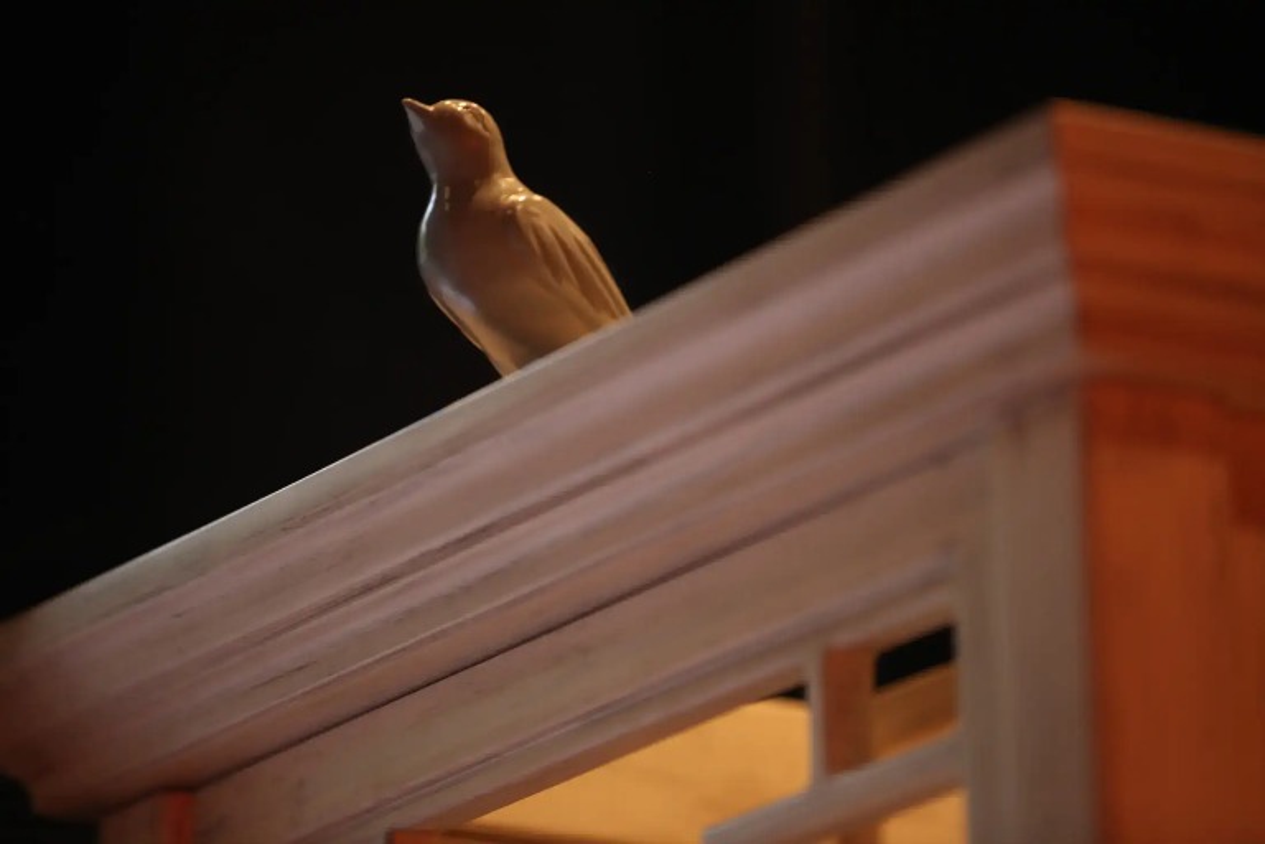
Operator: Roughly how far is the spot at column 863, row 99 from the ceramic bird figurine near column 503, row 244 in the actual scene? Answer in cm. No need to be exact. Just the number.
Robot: 60
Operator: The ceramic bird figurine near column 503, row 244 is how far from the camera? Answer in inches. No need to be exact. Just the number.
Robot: 62
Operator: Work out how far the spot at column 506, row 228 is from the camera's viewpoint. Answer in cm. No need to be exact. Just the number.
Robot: 157
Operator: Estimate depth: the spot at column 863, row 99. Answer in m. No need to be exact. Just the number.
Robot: 2.13
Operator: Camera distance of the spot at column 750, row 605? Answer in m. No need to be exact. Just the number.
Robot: 1.34
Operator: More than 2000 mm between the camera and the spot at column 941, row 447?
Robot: nope
